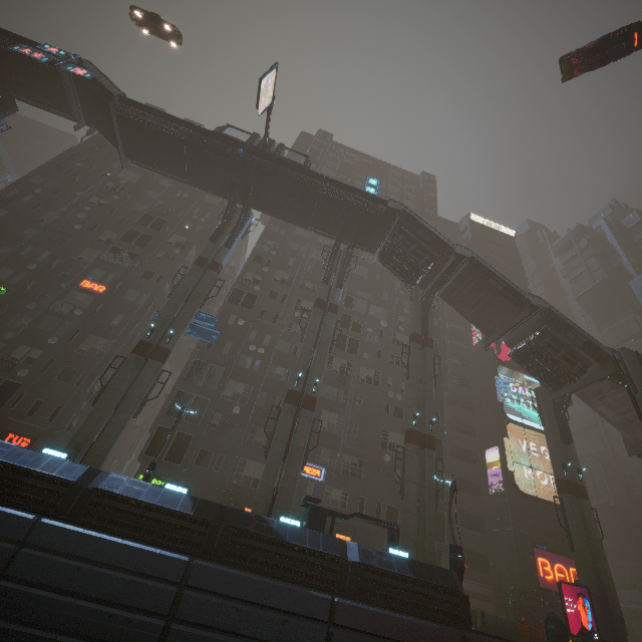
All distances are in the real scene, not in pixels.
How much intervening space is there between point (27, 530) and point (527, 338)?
108ft

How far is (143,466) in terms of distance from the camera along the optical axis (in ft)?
77.0

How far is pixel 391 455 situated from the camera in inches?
1146

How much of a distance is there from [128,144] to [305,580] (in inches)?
1364

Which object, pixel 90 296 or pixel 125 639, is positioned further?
pixel 90 296

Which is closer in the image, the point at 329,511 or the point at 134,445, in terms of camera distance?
the point at 329,511

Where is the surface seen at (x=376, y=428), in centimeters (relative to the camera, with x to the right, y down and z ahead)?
(524, 1015, 3020)

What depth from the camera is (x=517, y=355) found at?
27.2m

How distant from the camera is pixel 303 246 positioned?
42.2 metres

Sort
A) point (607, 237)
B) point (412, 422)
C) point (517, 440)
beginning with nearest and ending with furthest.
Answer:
point (412, 422) → point (517, 440) → point (607, 237)

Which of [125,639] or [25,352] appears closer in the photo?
[125,639]

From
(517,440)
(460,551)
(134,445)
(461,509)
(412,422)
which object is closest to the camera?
(460,551)

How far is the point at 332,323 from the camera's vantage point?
1066 inches

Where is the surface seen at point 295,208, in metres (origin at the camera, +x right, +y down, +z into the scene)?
(-2.38, -10.49, 29.84)

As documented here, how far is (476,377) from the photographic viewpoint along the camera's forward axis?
39219mm

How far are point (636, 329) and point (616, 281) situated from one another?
33.8 ft

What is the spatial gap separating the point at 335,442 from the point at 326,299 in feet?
41.7

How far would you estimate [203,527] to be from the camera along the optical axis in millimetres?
13859

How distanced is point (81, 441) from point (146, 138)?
2460 cm

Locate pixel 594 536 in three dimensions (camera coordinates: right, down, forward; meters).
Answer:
(19.28, 15.18, 22.64)

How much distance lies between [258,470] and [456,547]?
581 inches

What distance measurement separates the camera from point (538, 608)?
1024 inches

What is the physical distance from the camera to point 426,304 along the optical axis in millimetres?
30484
